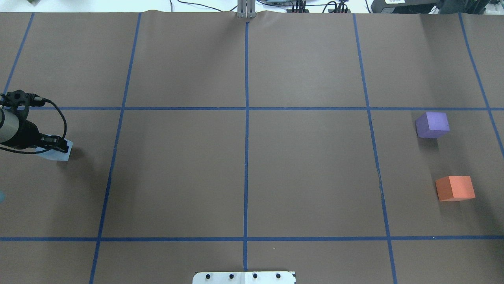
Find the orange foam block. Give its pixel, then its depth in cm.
(449, 188), 75.5 cm
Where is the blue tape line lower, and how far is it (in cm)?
(1, 238), 74.3 cm
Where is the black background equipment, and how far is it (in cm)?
(444, 7), 114.3 cm
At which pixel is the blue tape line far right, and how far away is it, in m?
(492, 121), 0.894 m
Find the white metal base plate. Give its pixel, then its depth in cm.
(246, 277), 71.0 cm
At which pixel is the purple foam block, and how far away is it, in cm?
(430, 124), 82.2 cm
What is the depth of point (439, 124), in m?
0.819
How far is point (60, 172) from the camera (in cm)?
81.7
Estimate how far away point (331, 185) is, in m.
0.818
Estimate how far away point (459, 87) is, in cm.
93.9
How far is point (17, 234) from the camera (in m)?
0.750
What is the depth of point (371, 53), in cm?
98.3
